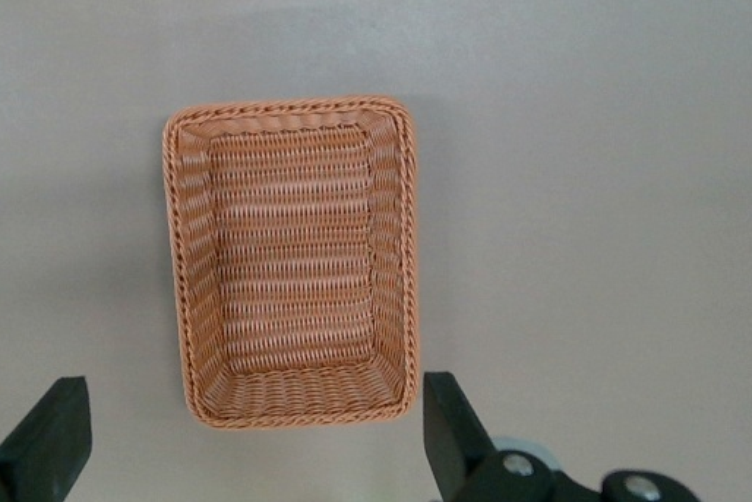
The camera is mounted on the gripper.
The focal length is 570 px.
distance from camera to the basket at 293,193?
About 61.5 centimetres.
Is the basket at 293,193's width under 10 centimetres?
No.
